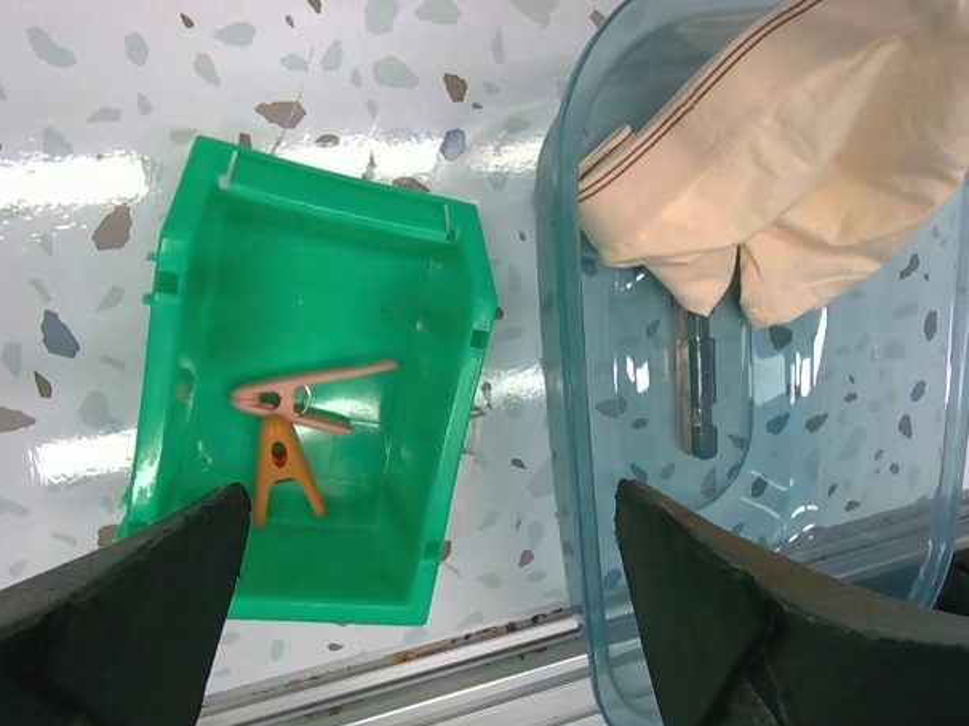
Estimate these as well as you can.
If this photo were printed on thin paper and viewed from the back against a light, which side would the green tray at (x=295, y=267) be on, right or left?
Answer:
right
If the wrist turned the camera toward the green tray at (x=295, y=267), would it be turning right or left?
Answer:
left
